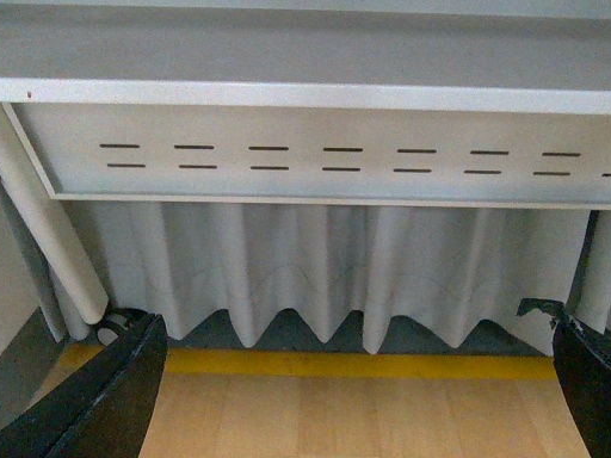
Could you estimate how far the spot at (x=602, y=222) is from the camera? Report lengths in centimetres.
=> 69.0
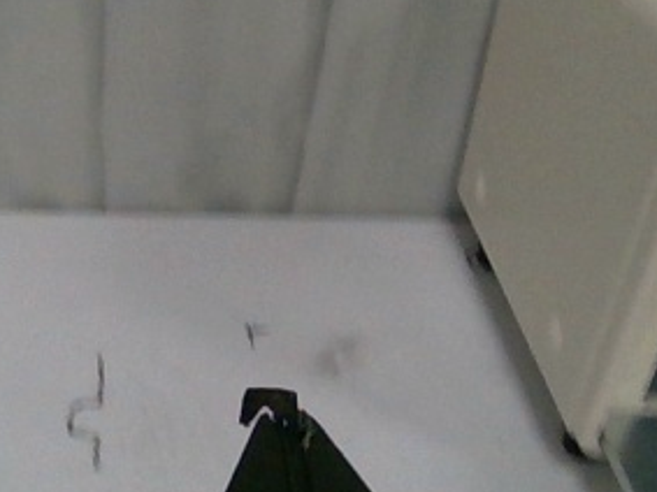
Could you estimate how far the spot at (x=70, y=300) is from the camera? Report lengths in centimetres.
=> 48.6
